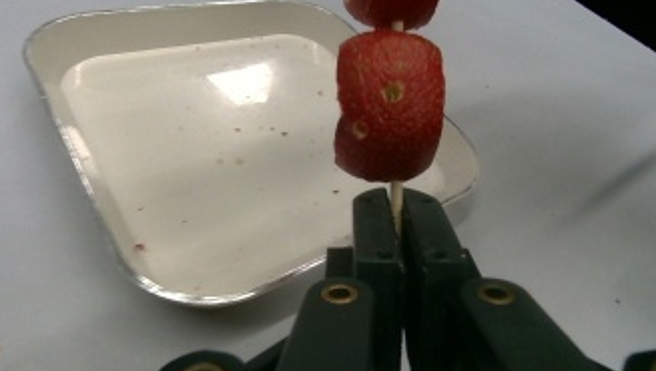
the thin wooden skewer at pixel (394, 199) depth - 9.7cm
the shallow white tray at pixel (121, 89) depth estimate - 19.0cm
the shallow white tray at pixel (121, 89) to the thin wooden skewer at pixel (394, 199) dist - 14.5cm
true distance the point at (400, 177) to the point at (121, 143) - 12.3cm
the point at (121, 143) depth - 17.0cm
the point at (480, 309) distance to camera - 6.5cm
farther target (the point at (91, 301), the point at (219, 73)) - The point at (219, 73)
